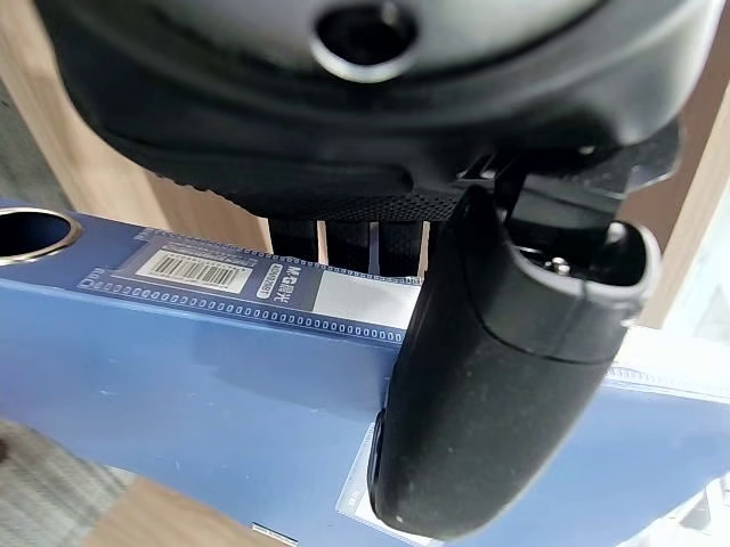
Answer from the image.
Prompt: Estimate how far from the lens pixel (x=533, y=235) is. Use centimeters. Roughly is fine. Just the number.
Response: 7

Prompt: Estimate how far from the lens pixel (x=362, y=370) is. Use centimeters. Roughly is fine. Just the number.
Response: 11

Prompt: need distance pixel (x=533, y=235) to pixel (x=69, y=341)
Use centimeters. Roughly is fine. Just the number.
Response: 15

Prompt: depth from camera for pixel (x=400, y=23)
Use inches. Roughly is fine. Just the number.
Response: 2

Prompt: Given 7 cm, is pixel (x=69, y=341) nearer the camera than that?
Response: nope

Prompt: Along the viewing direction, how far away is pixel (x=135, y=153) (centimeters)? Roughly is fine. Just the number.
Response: 6

